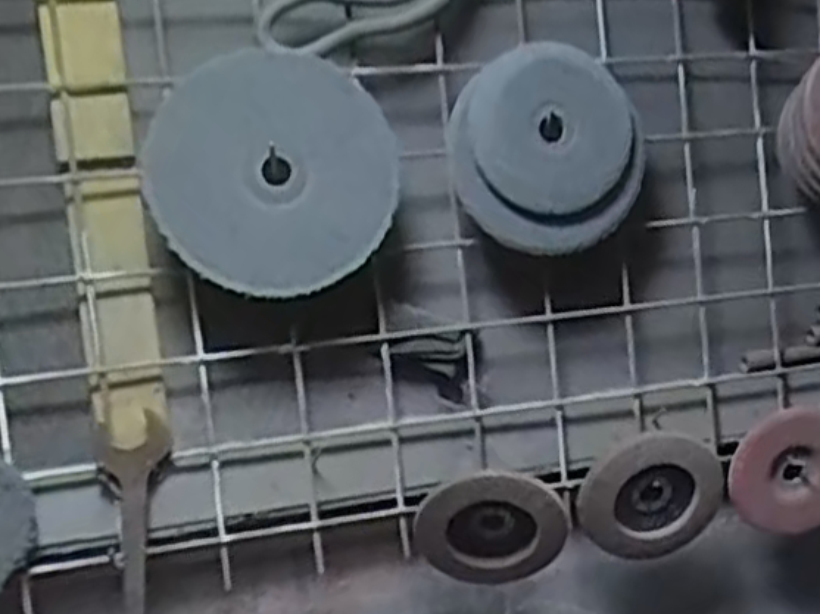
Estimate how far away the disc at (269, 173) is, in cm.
55.7
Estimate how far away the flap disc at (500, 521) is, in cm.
60.7
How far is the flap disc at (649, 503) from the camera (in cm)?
62.8
